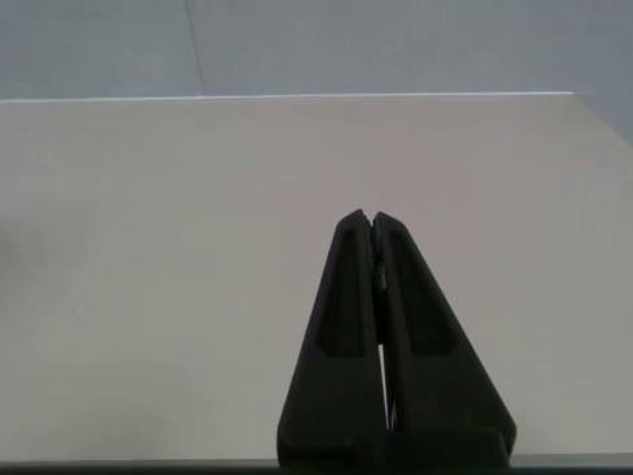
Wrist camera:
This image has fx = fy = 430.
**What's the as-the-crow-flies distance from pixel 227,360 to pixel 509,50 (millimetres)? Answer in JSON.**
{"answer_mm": 661}

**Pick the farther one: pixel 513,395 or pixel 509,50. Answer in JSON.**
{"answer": "pixel 509,50"}

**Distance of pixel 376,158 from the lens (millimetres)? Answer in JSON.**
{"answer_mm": 505}

